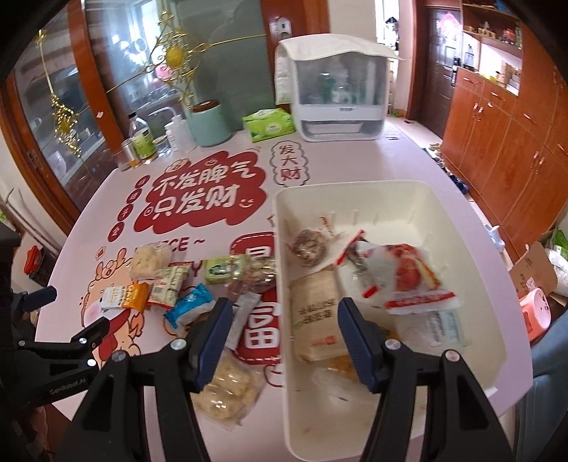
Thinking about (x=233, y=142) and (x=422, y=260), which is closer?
(x=422, y=260)

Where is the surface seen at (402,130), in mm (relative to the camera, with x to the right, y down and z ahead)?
(1460, -1413, 2127)

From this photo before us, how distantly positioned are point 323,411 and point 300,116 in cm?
57.4

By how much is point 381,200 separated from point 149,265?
0.378 meters

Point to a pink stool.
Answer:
[536, 313]

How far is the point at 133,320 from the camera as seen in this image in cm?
27.7

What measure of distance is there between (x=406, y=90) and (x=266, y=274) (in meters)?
3.305

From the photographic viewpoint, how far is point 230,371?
0.675 feet

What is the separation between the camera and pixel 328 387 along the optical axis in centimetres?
19.1

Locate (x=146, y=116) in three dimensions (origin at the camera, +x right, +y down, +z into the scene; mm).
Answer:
(-479, -442, 538)

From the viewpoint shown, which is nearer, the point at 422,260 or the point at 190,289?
the point at 422,260

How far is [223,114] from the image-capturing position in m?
0.546

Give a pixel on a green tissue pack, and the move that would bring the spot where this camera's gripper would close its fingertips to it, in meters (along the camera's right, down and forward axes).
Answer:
[270, 124], offset (-0.041, -0.369, 0.410)

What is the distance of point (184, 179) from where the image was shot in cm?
49.6

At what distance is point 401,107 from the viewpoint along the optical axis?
7.708 feet

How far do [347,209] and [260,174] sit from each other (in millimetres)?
232

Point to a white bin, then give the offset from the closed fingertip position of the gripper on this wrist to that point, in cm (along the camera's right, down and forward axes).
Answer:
(280,256), offset (-0.5, -2.4, 10.2)

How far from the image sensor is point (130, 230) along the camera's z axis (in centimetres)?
40.7

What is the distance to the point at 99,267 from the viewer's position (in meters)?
0.352

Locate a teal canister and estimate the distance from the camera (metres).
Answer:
(208,123), 0.530 metres

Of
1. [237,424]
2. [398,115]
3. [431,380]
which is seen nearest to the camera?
[431,380]

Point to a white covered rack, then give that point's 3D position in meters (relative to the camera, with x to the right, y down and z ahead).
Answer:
[337,92], at (0.130, -0.371, 0.426)
